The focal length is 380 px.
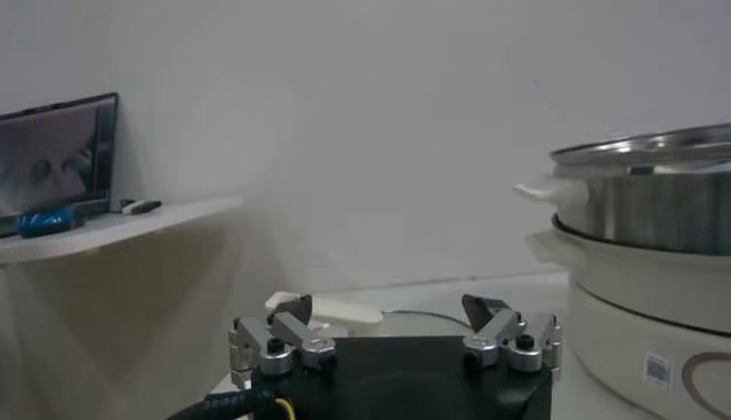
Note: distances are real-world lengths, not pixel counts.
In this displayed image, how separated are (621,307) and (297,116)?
1.886ft

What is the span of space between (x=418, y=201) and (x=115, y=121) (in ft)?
1.99

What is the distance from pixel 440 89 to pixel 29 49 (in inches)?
32.40

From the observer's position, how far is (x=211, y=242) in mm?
769

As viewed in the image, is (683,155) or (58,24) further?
(58,24)

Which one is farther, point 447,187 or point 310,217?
point 310,217

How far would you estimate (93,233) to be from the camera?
0.40 meters

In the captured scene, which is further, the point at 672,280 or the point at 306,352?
the point at 672,280

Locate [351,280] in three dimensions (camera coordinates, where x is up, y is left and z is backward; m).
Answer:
(-0.131, 0.035, -0.739)

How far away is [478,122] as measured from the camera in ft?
2.12

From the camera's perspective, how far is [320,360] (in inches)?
6.36

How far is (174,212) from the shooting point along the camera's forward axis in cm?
54.2

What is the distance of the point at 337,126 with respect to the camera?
26.95 inches

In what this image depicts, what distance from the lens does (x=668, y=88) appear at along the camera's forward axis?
0.59 m

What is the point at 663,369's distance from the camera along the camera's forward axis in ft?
0.90

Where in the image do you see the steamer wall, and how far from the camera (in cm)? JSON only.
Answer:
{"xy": [650, 229], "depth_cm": 26.7}

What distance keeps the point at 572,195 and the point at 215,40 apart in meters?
0.67

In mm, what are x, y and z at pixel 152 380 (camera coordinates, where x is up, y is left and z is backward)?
(-388, 504, -863)
